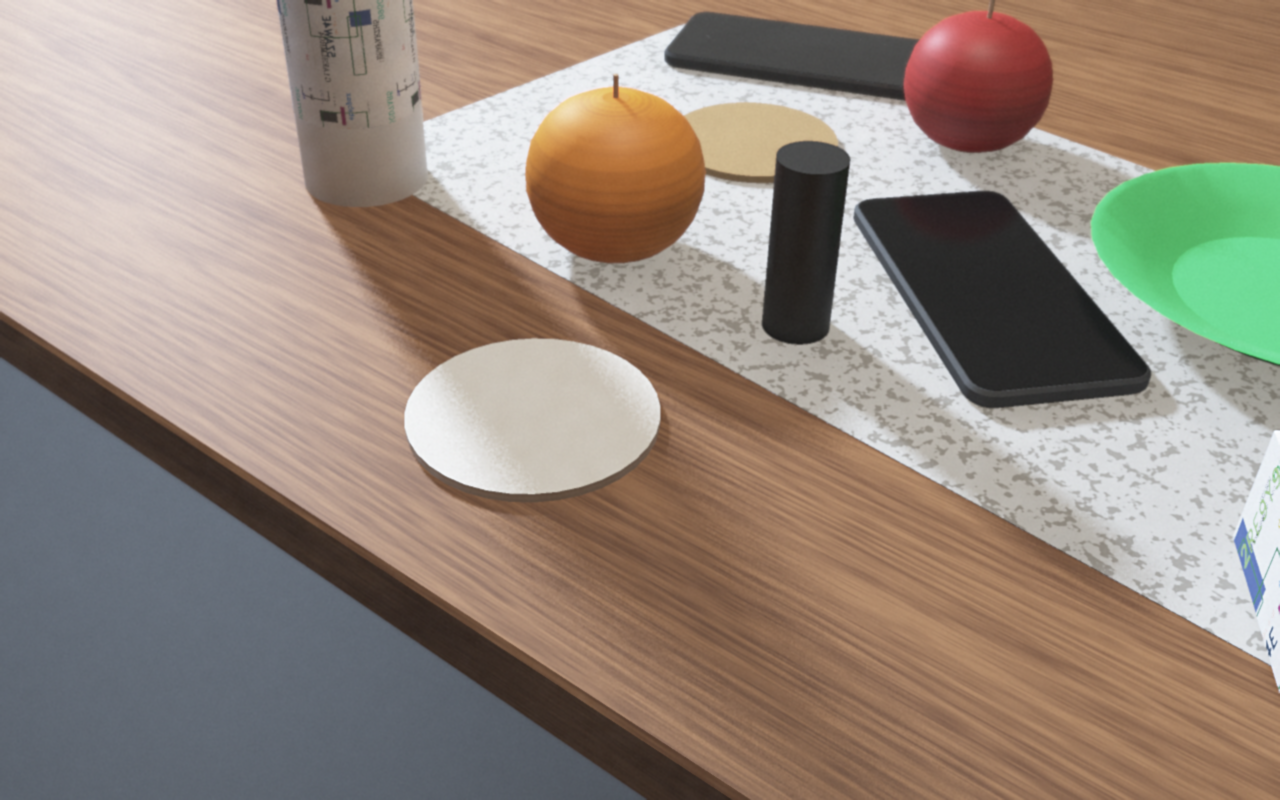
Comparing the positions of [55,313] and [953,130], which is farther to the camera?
[953,130]

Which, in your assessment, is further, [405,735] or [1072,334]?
[405,735]

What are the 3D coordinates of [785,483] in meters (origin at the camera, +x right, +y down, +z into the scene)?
(0.052, 0.030, 0.462)

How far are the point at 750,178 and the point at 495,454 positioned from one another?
24.2 centimetres

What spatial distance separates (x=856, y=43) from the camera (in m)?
0.769

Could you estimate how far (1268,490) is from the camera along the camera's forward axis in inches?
16.28

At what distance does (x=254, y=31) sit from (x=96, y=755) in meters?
0.703

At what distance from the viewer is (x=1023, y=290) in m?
0.552

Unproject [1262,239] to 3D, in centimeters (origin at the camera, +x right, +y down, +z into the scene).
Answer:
(28.6, -7.4, 59.8)

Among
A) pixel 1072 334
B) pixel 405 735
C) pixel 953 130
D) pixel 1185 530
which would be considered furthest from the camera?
pixel 405 735

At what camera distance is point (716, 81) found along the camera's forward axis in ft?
2.435

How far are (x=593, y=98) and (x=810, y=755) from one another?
0.977 ft

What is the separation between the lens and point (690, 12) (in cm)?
83.0

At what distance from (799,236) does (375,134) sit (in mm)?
215

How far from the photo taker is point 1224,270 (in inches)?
22.67

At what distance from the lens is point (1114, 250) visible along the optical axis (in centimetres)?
56.0

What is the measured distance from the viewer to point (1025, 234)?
59.0 cm
